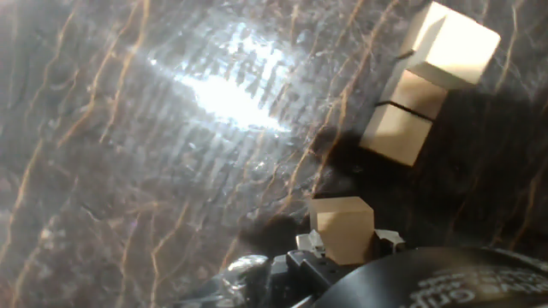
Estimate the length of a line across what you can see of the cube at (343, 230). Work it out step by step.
Actual size ≈ 2.7 cm
Endpoints: (318, 232), (373, 229)
Apparent size = √((373 - 318)² + (232 - 229)²) = 55 px
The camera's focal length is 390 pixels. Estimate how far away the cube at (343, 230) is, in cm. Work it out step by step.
Distance from the camera = focal length · actual size / apparent size = 390 · 2.7 / 55 = 19.1 cm
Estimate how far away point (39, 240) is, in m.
0.27
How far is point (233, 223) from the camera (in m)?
0.27
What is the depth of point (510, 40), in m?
0.26
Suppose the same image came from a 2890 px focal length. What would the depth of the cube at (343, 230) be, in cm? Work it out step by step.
Distance from the camera = focal length · actual size / apparent size = 2890 · 2.7 / 55 = 141.9 cm
